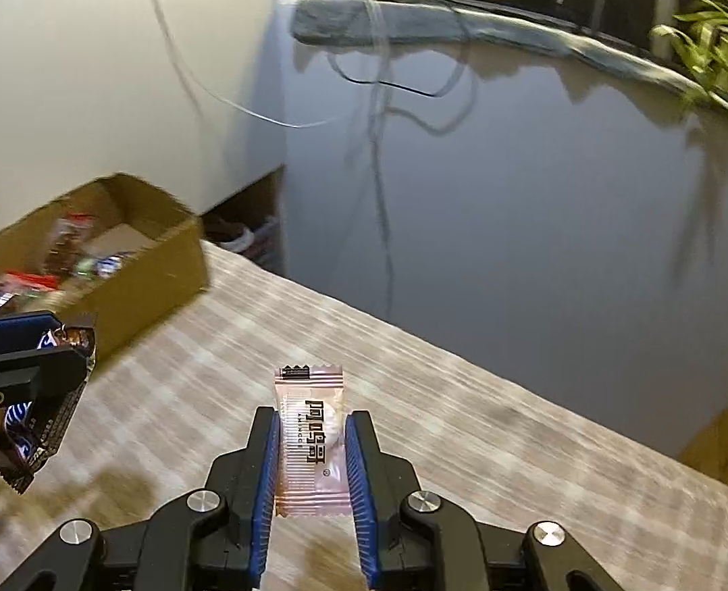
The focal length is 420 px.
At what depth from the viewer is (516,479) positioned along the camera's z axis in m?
0.207

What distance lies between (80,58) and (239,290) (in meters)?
0.357

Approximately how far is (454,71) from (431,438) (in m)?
0.499

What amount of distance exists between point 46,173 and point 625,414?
0.990m

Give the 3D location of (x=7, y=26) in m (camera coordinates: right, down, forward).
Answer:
(-0.352, -0.295, 0.239)

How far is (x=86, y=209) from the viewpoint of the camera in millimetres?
335

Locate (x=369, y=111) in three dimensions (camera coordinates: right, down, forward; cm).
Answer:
(1.5, -29.5, 62.3)

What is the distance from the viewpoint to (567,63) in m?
0.429

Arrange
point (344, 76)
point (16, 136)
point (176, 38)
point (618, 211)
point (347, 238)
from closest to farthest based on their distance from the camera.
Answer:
point (16, 136), point (176, 38), point (618, 211), point (344, 76), point (347, 238)

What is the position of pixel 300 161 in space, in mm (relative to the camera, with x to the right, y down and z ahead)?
(-114, -253, 753)

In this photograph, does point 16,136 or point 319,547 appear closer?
point 319,547

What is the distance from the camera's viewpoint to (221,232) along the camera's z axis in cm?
78.7

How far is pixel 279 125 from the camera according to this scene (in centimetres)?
71.5

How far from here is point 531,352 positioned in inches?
28.04

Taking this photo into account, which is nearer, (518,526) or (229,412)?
(518,526)

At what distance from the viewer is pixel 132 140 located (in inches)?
18.20

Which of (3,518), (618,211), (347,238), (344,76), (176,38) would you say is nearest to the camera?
(3,518)

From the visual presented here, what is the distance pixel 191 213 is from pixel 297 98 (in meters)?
0.489

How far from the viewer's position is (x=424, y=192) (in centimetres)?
65.9

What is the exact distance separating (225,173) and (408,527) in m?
0.669

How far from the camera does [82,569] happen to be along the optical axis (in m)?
0.047

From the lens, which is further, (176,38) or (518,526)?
(176,38)

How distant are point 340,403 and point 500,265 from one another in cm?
58.4
